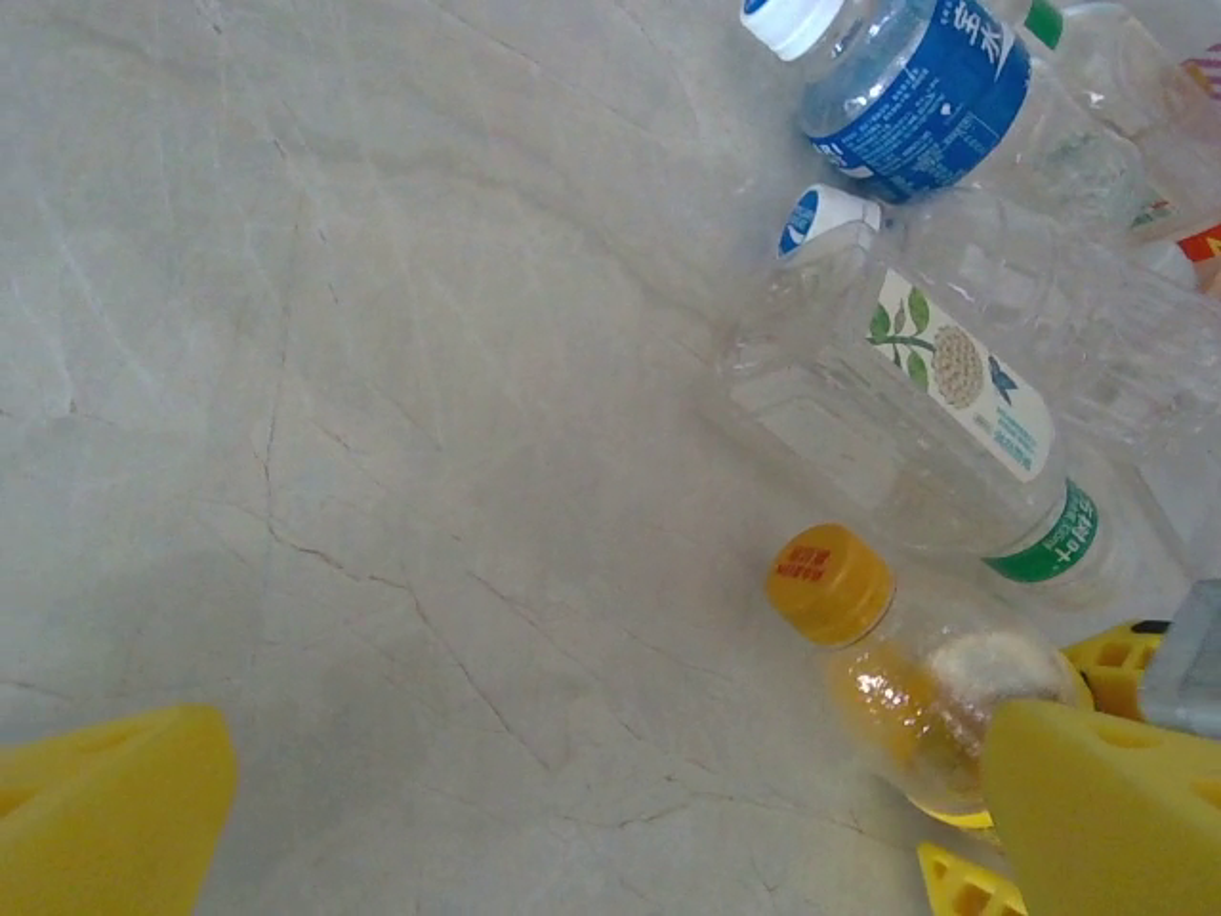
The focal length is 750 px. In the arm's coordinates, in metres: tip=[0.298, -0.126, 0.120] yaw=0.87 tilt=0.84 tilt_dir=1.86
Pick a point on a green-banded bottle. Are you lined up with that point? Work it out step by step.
Green-banded bottle: pixel (935, 409)
Where the gripper would land if lowered vertically: (383, 688)
Error right in the image ≈ 0.127 m
Error up in the image ≈ 0.071 m
Image right, in the arm's axes = (cos(yaw), sin(yaw)) = (cos(0.87), sin(0.87)) = (0.645, 0.764)
Image up, in the arm's axes = (-sin(yaw), cos(yaw)) = (-0.764, 0.645)
Move = error right × image right + error up × image up = 0.127 × (0.645, 0.764) + 0.071 × (-0.764, 0.645) = (0.028, 0.143) m
Target = tip + move = (0.298, -0.126) + (0.028, 0.143) = (0.326, 0.017) m
Distance to move = √(0.028² + 0.143²) = 0.146 m
Lined up (within 0.02 m)? 0.146 ≥ 0.02, so no
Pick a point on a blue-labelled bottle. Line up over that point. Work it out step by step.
Blue-labelled bottle: pixel (916, 79)
Where the gripper would land if lowered vertically: (383, 688)
Error right in the image ≈ 0.137 m
Error up in the image ≈ 0.179 m
Image right, in the arm's axes = (cos(yaw), sin(yaw)) = (cos(0.87), sin(0.87)) = (0.645, 0.764)
Image up, in the arm's axes = (-sin(yaw), cos(yaw)) = (-0.764, 0.645)
Move = error right × image right + error up × image up = 0.137 × (0.645, 0.764) + 0.179 × (-0.764, 0.645) = (-0.048, 0.220) m
Target = tip + move = (0.298, -0.126) + (-0.048, 0.220) = (0.250, 0.094) m
Distance to move = √((-0.048)² + 0.220²) = 0.225 m
Lined up already (within 0.02 m)? 0.225 ≥ 0.02, so no
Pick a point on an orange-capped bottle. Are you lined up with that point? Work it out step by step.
Orange-capped bottle: pixel (897, 676)
Where the gripper would land if lowered vertically: (383, 688)
Error right in the image ≈ 0.131 m
Error up in the image ≈ 0.000 m
Image right, in the arm's axes = (cos(yaw), sin(yaw)) = (cos(0.87), sin(0.87)) = (0.645, 0.764)
Image up, in the arm's axes = (-sin(yaw), cos(yaw)) = (-0.764, 0.645)
Move = error right × image right + error up × image up = 0.131 × (0.645, 0.764) + 0.000 × (-0.764, 0.645) = (0.084, 0.100) m
Target = tip + move = (0.298, -0.126) + (0.084, 0.100) = (0.382, -0.026) m
Distance to move = √(0.084² + 0.100²) = 0.131 m
Lined up (within 0.02 m)? 0.131 ≥ 0.02, so no
